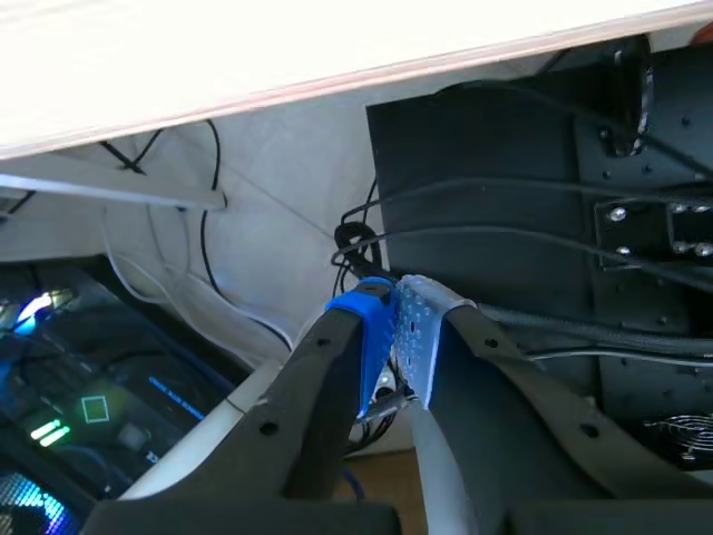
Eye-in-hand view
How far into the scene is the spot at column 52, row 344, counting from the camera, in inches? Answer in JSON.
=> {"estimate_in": 31.8}
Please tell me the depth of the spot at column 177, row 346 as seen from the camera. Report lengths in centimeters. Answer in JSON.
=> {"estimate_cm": 82.7}
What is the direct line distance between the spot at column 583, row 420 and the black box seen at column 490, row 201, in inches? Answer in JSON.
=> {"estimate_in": 12.3}
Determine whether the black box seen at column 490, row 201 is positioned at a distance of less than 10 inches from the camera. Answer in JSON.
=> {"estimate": false}
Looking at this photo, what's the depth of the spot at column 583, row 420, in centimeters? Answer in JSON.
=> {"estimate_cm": 6.7}
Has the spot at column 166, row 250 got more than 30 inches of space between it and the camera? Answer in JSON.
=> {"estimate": true}
